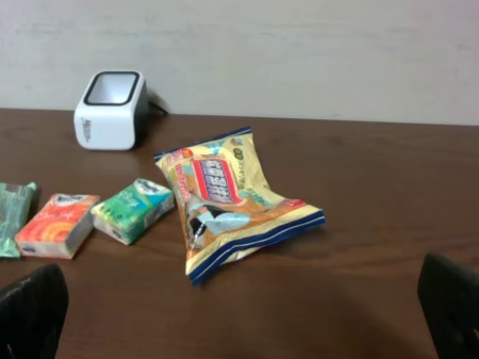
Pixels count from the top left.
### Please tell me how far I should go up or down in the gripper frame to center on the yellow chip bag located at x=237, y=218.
Down: 9.2 centimeters

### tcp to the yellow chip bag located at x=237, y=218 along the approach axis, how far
~17.7 centimeters

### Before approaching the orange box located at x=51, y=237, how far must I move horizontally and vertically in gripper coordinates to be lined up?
Left: 17.0 centimeters; down: 11.9 centimeters

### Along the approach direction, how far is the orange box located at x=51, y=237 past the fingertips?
~18.6 centimeters

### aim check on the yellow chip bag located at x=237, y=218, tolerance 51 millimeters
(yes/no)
No

